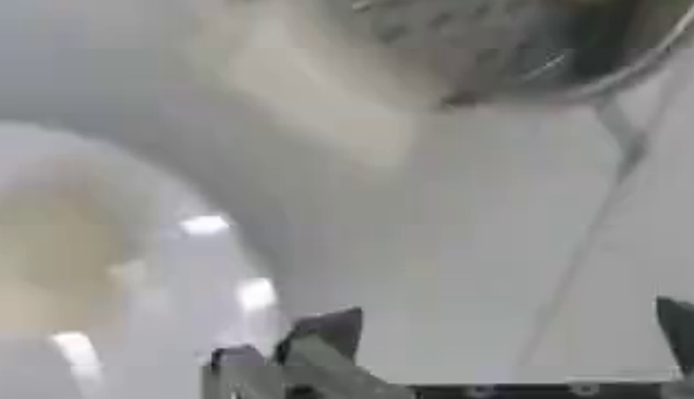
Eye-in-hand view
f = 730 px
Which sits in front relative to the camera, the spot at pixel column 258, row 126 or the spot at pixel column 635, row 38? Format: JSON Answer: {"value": "spot at pixel column 635, row 38"}
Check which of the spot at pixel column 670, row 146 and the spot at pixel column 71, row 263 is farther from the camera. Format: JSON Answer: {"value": "spot at pixel column 670, row 146"}
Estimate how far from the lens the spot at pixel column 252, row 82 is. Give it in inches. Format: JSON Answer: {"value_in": 11.2}
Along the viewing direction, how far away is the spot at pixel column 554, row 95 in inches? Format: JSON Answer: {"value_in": 12.6}
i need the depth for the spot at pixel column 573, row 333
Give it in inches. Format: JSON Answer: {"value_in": 22.3}
